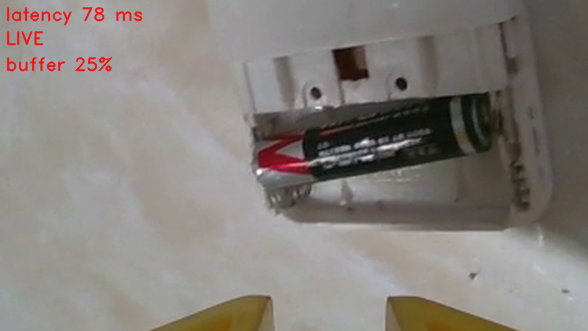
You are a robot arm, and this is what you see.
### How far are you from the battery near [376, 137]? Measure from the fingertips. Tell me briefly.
approx 3.1 centimetres

